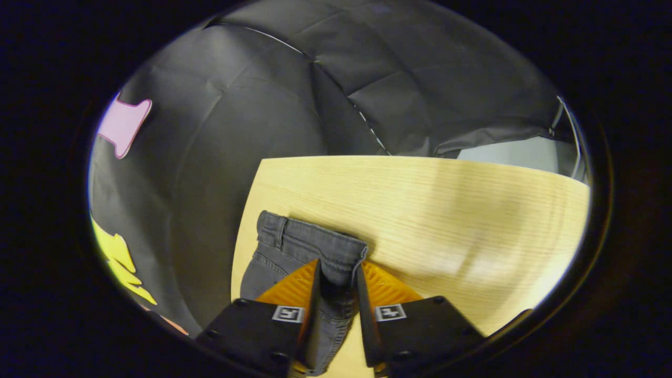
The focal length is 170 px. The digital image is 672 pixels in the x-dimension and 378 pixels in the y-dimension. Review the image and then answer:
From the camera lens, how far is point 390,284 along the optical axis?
0.091 m

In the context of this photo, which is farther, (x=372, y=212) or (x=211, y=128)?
(x=211, y=128)

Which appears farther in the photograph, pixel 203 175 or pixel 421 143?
pixel 421 143

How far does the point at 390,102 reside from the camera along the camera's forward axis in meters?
0.558

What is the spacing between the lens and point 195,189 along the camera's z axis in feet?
1.006

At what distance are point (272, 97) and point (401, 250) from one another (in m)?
0.505

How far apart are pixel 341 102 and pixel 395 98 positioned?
21.2 centimetres

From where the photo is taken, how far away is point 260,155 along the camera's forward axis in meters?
0.432

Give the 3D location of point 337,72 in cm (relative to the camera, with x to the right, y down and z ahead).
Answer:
(0.3, -48.8, 45.6)

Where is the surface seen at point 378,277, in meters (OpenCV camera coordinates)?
(0.029, 0.067, 0.102)

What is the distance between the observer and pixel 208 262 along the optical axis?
34.1 cm

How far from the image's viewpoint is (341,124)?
23.20 inches

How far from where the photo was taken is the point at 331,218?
18.8 centimetres

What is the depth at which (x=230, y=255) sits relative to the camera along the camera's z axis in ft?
1.316

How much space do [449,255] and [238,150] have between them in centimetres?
48.4

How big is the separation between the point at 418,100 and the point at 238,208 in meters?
0.755

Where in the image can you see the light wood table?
[446,210]

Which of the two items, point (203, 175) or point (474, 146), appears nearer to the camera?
point (203, 175)
